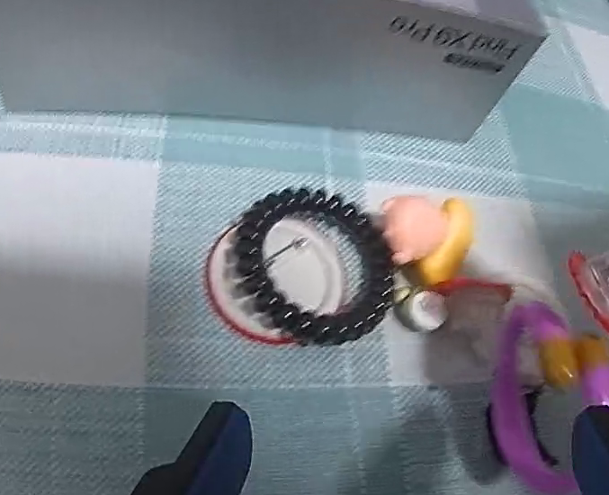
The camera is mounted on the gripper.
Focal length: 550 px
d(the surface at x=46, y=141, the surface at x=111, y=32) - 4 cm
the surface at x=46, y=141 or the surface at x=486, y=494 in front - The surface at x=486, y=494
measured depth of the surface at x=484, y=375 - 17 cm
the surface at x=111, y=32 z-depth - 15 cm
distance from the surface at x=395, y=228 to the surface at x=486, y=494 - 8 cm
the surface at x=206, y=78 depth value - 17 cm
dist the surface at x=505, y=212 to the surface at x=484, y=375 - 7 cm
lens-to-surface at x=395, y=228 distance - 16 cm
